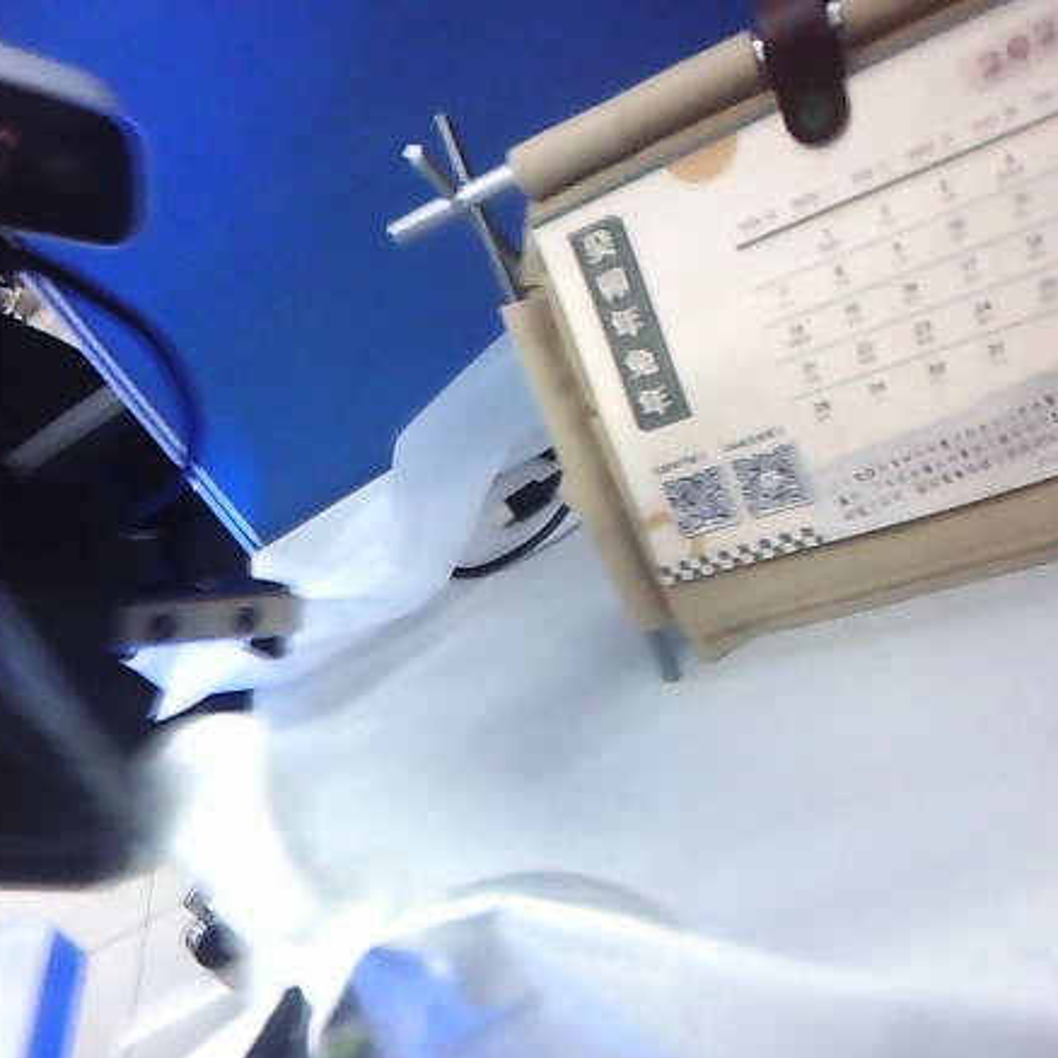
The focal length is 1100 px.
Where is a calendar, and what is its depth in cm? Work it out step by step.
Location: (909, 320)
Endpoints: (852, 109), (977, 501)
Size in the image = √((977 − 852)² + (501 − 109)²) = 411 px
True size ≈ 10.4 cm
Depth = focal length × true size ÷ size in the image = 1100 × 10.4 ÷ 411 = 27.8 cm
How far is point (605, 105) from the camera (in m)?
0.294
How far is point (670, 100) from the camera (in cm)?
28.5
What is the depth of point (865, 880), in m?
0.260
